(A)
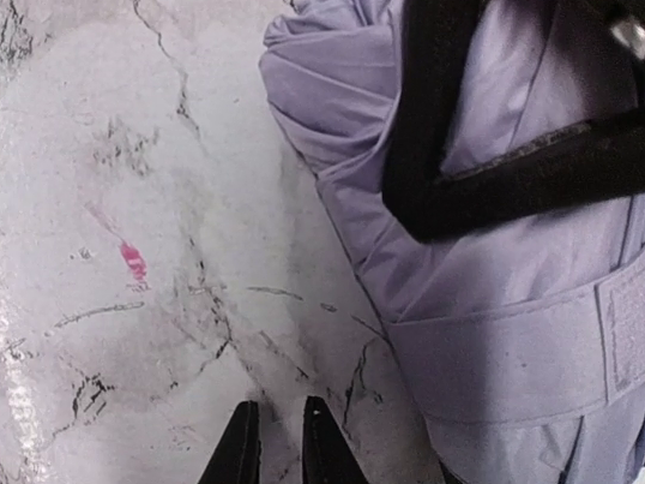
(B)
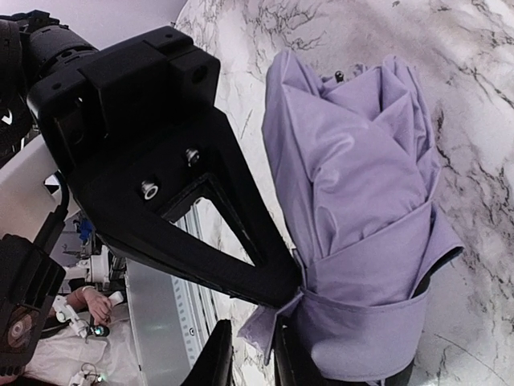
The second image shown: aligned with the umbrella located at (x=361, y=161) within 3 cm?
no
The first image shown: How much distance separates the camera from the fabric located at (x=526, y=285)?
The fabric located at (x=526, y=285) sits about 6.6 cm away.
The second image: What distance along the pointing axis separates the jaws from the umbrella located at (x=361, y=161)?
1.2 cm more.
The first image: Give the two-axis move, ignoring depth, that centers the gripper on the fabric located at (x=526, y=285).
Just 4.5 cm to the right and 4.6 cm up.
